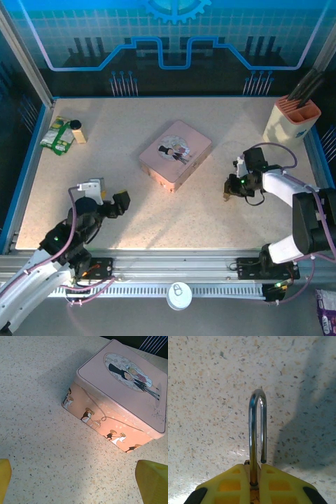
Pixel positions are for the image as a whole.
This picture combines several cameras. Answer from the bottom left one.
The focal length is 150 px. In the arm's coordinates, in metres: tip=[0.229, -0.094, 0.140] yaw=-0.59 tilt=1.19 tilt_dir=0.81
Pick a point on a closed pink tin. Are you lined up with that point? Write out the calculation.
Closed pink tin: pixel (127, 388)
Going straight down, the gripper lands at: (34, 498)
Offset right in the image ≈ 0.123 m
Offset up in the image ≈ 0.174 m
Image right, in the arm's axes = (cos(yaw), sin(yaw)) = (cos(-0.59), sin(-0.59)) = (0.831, -0.556)
Image up, in the arm's axes = (-sin(yaw), cos(yaw)) = (0.556, 0.831)
Move = offset right × image right + offset up × image up = 0.123 × (0.831, -0.556) + 0.174 × (0.556, 0.831) = (0.199, 0.076) m
New position = tip + move = (0.229, -0.094) + (0.199, 0.076) = (0.428, -0.018) m
Distance to move = √(0.199² + 0.076²) = 0.213 m
Lined up (within 0.02 m)? 0.213 ≥ 0.02, so no
